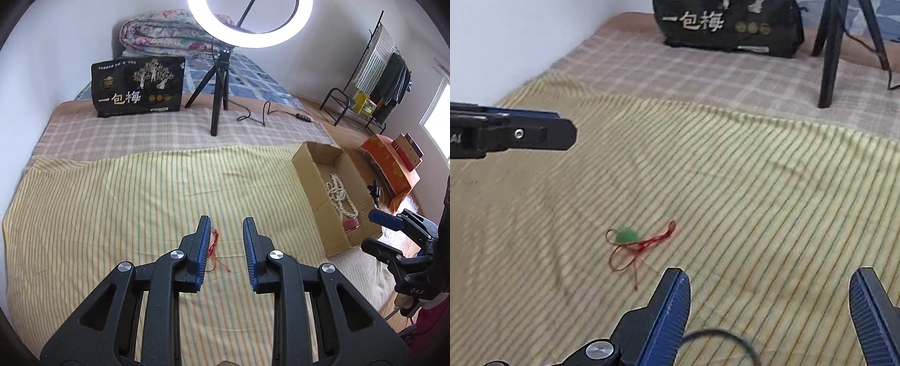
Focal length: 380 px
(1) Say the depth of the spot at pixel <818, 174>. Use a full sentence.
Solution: Seen from the camera, the spot at pixel <818, 174> lies at a depth of 0.332 metres.
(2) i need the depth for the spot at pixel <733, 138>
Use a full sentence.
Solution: Looking through the camera, the spot at pixel <733, 138> is about 0.398 metres away.
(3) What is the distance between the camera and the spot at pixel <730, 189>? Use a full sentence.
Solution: Relative to the camera, the spot at pixel <730, 189> sits at a depth of 0.348 metres.
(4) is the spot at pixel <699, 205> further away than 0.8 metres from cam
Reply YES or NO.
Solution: NO
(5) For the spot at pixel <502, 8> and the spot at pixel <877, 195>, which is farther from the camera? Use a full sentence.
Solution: In this photo, of the spot at pixel <502, 8> and the spot at pixel <877, 195>, the more distant one is the spot at pixel <502, 8>.
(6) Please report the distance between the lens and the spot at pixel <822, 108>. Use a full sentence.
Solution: The distance from the camera to the spot at pixel <822, 108> is 0.415 metres.
